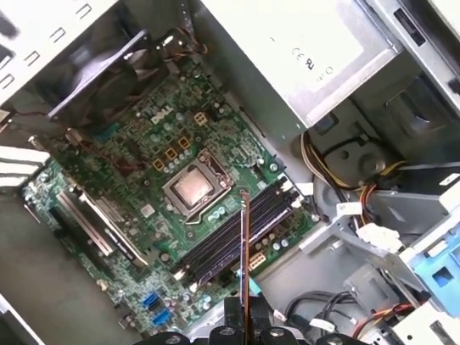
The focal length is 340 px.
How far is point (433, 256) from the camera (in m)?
0.222
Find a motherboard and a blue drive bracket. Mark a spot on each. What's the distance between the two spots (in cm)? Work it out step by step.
Motherboard: at (141, 199), depth ≈ 37.5 cm
Blue drive bracket: at (456, 275), depth ≈ 21.6 cm
Difference in the image plane ≈ 24.7 cm
Depth difference = 37.5 − 21.6 = 15.9 cm
Total distance = √(difference in the image plane² + depth difference²) = √(24.7² + 15.9²) = 29.4 cm
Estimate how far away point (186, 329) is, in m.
0.386
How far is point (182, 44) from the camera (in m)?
0.319
